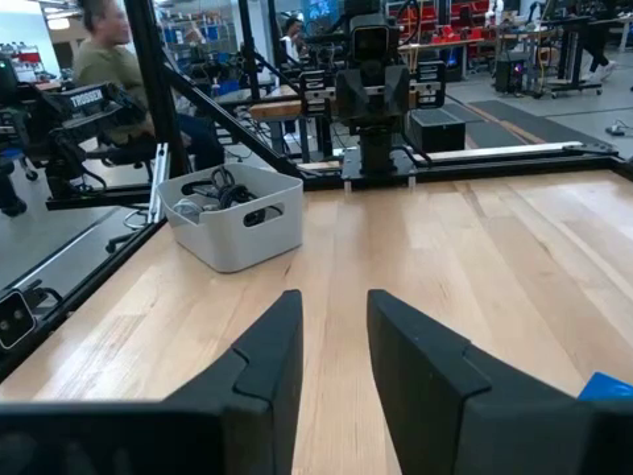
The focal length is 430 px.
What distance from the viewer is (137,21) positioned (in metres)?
0.666

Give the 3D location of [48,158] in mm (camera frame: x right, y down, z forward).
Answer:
(-494, -144, 765)

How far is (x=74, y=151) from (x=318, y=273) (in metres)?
0.588

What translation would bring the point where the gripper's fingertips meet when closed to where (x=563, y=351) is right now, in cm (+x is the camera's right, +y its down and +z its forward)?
(18.3, 6.9, 22.3)

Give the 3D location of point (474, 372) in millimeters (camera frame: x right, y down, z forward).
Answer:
(24, 21, 66)

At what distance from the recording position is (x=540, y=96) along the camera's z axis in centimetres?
473.5

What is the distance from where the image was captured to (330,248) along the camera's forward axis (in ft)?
1.781

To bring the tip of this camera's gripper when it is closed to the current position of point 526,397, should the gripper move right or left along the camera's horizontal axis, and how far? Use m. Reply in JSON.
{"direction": "right", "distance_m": 0.022}

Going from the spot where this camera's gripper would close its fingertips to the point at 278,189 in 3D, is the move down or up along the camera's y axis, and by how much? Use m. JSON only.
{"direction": "up", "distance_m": 0.083}

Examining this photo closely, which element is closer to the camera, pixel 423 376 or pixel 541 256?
pixel 423 376

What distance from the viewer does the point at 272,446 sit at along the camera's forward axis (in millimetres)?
57

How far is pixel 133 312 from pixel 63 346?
72mm

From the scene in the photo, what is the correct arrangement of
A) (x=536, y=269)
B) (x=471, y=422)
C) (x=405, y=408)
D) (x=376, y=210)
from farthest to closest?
(x=376, y=210) > (x=536, y=269) > (x=405, y=408) > (x=471, y=422)

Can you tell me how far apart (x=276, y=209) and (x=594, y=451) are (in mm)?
493

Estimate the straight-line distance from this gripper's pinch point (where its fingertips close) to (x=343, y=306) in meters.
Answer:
0.317

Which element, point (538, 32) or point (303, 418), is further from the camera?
point (538, 32)

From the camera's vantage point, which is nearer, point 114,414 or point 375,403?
point 114,414

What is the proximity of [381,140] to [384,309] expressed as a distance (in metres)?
0.656

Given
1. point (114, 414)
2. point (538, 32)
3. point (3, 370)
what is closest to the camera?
point (114, 414)

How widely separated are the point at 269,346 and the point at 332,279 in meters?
0.401

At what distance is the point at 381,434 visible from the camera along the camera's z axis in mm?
281

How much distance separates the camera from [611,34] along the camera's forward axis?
4762 millimetres

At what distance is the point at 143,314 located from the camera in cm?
44.3

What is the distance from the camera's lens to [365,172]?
2.441 feet

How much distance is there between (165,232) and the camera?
65.2 cm

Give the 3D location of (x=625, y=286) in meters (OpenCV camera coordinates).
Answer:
(0.285, 0.046, 0.401)

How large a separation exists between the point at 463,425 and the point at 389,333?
0.030m
